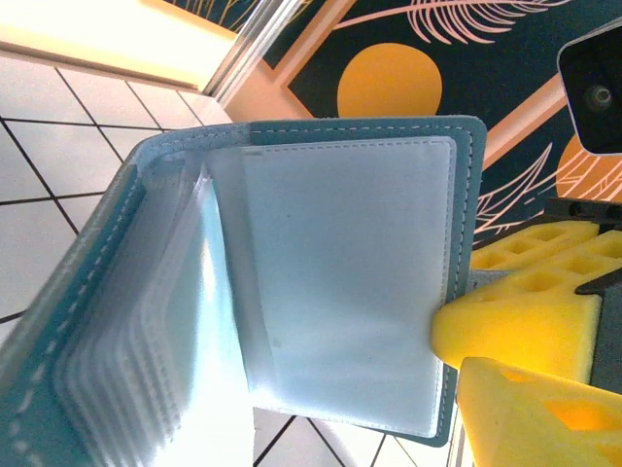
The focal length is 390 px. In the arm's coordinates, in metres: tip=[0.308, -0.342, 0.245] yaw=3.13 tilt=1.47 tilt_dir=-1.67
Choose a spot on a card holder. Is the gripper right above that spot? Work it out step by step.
Card holder: pixel (268, 265)
Where the gripper would land: below the picture
Gap right in the picture ≈ -0.018 m
Gap up in the picture ≈ 0.028 m
Picture right, in the arm's axes = (cos(yaw), sin(yaw)) = (cos(3.13), sin(3.13)) = (-1.000, 0.012)
Picture up, in the arm's axes = (-sin(yaw), cos(yaw)) = (-0.012, -1.000)
Move = gap right × picture right + gap up × picture up = -0.018 × (-1.000, 0.012) + 0.028 × (-0.012, -1.000) = (0.018, -0.028) m
Goal = tip + move = (0.308, -0.342) + (0.018, -0.028) = (0.326, -0.370) m
Length of the move = √(0.018² + (-0.028)²) = 0.033 m
Lined up (within 0.02 m)? 0.033 ≥ 0.02, so no
